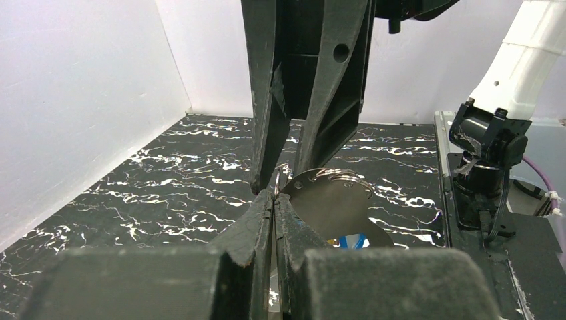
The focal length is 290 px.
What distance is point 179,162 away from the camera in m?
0.682

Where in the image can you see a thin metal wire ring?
[277,179]

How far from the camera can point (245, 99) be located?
87.5 centimetres

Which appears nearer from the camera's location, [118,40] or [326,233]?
[326,233]

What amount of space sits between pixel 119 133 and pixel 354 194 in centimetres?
72.3

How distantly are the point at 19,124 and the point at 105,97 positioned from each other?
18.6 cm

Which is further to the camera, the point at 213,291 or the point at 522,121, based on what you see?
the point at 522,121

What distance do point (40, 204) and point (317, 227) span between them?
2.127ft

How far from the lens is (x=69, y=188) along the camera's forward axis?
0.618 meters

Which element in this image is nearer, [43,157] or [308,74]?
[308,74]

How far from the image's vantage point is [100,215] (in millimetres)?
552

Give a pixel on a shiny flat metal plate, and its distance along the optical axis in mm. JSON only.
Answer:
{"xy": [334, 207], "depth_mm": 156}

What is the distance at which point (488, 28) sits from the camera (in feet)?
1.892

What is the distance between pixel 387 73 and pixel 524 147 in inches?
14.43

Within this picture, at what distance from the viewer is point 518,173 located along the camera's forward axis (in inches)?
19.90

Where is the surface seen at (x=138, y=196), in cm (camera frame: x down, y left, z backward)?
(6.9, 28.6, -58.9)

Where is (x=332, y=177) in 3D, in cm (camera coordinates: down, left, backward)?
(0.7, -2.8, -15.0)

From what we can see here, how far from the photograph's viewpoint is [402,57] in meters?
0.661

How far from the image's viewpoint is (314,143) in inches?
5.92
